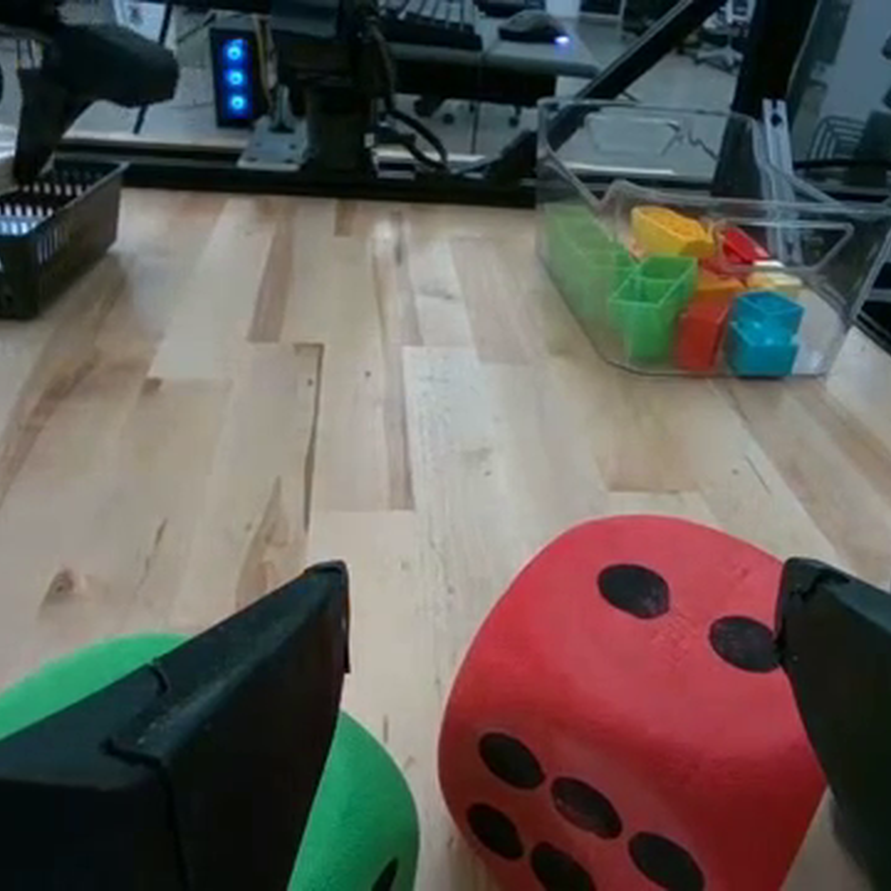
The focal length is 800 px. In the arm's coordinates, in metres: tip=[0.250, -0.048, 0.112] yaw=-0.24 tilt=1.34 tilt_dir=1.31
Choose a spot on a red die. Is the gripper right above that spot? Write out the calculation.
Red die: at (629, 770)
Going straight down, the gripper lands: below the image
Offset right in the image ~ 0.021 m
Offset up in the image ~ 0.015 m
Image right, in the arm's axes = (cos(yaw), sin(yaw)) = (cos(-0.24), sin(-0.24)) = (0.971, -0.238)
Image up, in the arm's axes = (-sin(yaw), cos(yaw)) = (0.238, 0.971)
Move = offset right * image right + offset up * image up = 0.021 * (0.971, -0.238) + 0.015 * (0.238, 0.971) = (0.024, 0.010) m
Target = tip + move = (0.250, -0.048) + (0.024, 0.010) = (0.274, -0.038) m
Distance to move = sqrt(0.024**2 + 0.010**2) = 0.026 m
Lined up (within 0.02 m)? 0.026 >= 0.02, so no
